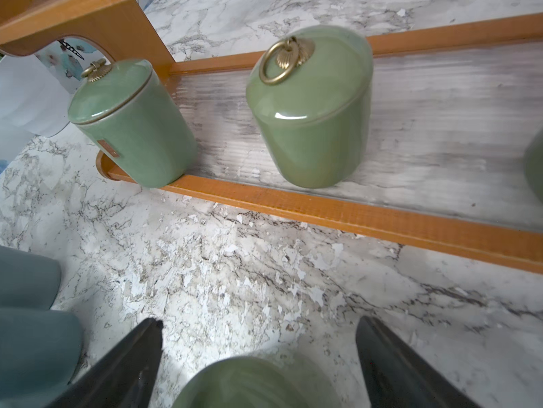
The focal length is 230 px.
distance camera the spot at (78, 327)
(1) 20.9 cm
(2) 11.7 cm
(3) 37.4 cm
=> 1
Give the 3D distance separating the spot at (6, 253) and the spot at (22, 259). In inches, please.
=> 0.6 in
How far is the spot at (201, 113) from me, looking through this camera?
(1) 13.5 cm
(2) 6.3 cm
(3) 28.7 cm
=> 3
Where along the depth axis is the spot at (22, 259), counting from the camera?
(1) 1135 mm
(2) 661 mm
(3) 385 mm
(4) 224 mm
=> 4
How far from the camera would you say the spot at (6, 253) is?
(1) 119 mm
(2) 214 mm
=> 2
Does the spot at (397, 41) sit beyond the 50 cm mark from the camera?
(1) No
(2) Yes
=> 1
